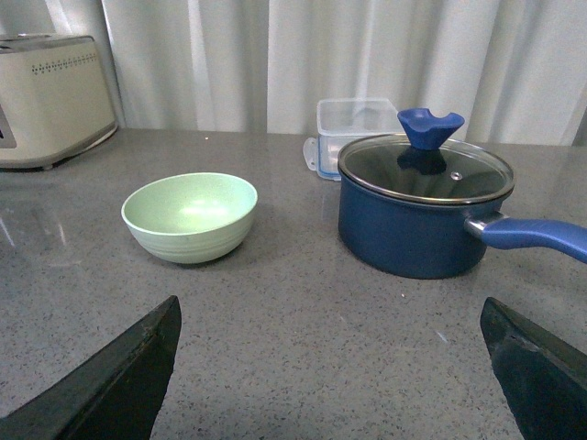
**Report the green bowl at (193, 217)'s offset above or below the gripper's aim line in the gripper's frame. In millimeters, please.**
Down by 137 millimeters

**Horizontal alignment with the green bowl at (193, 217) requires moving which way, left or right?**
Left

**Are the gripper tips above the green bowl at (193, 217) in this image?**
No

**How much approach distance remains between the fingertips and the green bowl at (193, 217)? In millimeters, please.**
297 millimeters

